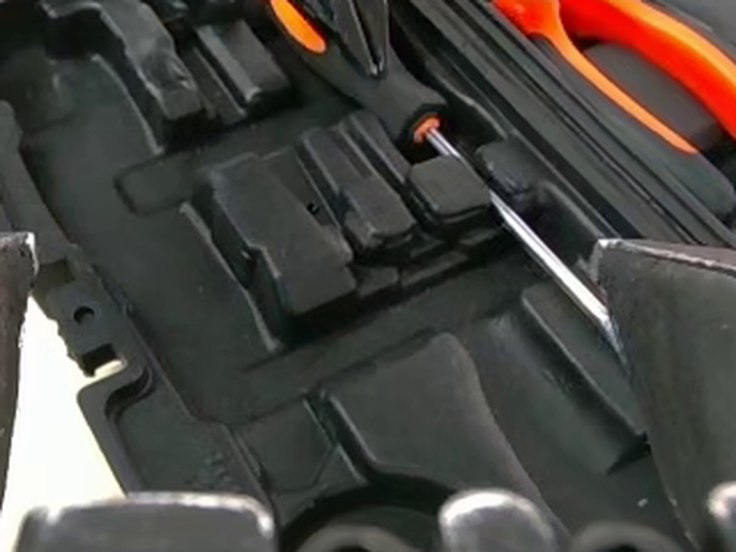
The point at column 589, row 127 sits 25.6 centimetres from the camera.
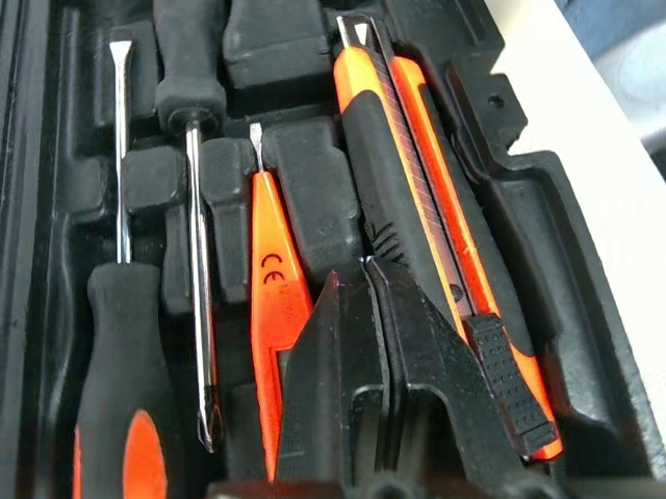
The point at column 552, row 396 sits 9.9 centimetres from the camera.
